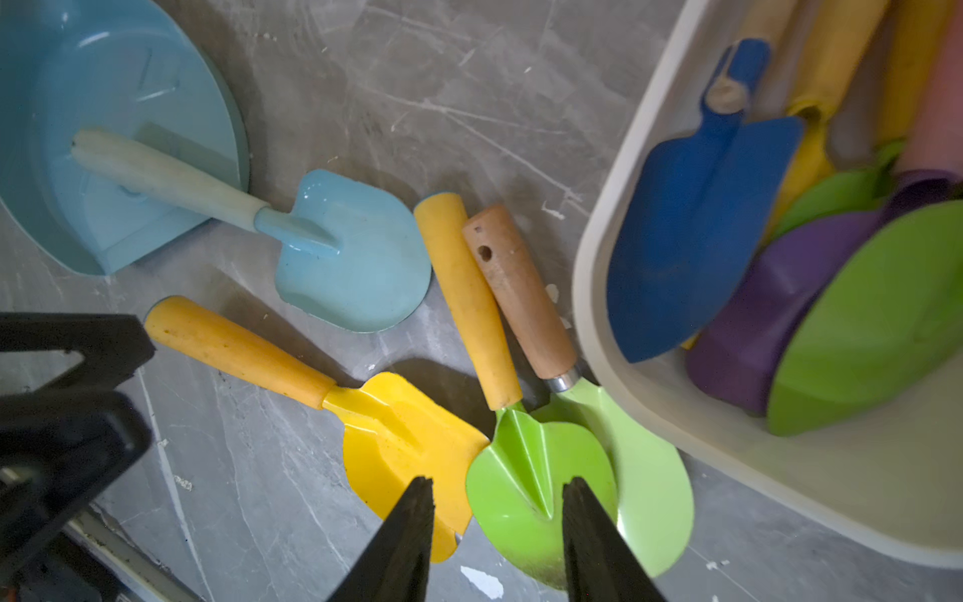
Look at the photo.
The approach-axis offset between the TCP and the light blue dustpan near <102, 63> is 18.0 centimetres.
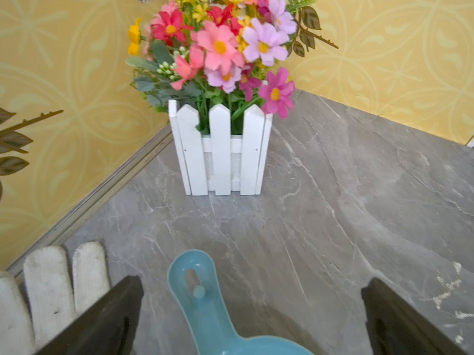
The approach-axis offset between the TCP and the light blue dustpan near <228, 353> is 2.9 centimetres.
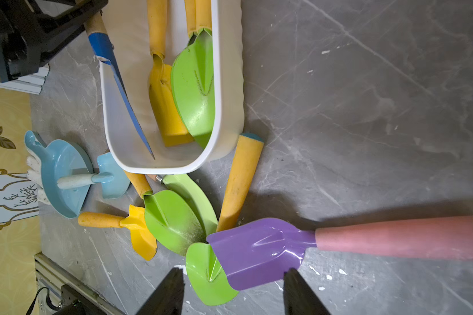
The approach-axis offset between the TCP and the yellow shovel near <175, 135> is 17.1 centimetres.
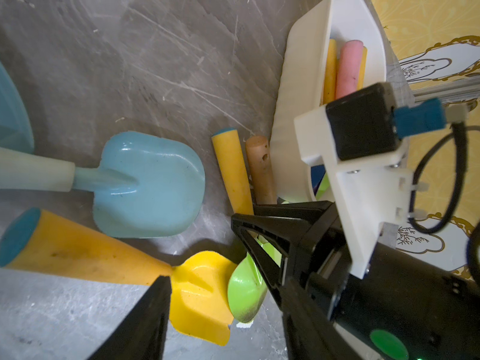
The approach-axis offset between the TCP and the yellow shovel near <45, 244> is 1.0 centimetres.
